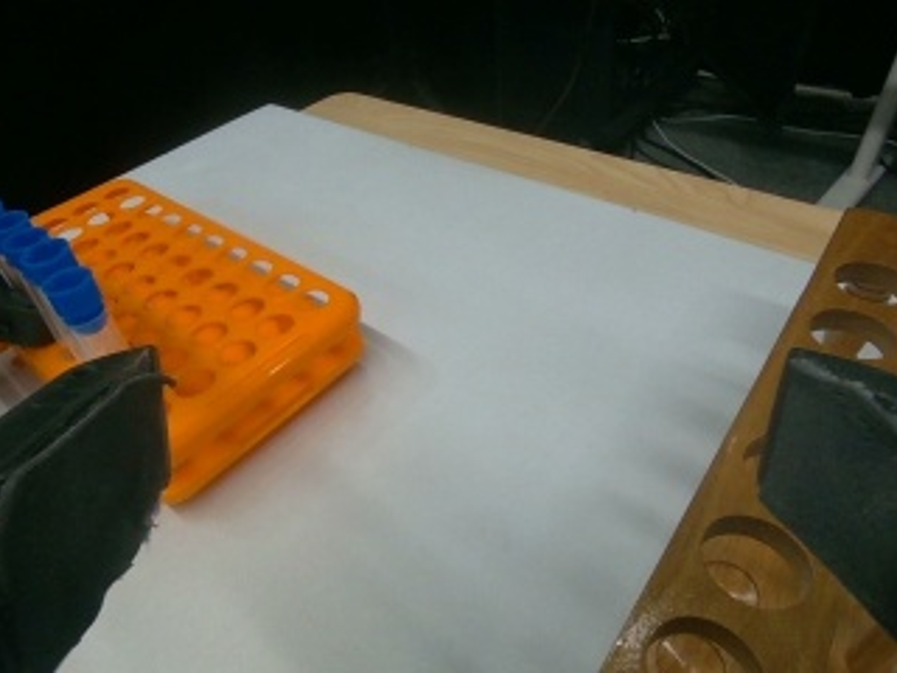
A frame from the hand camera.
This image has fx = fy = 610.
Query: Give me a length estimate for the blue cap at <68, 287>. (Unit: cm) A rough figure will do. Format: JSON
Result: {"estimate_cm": 2}
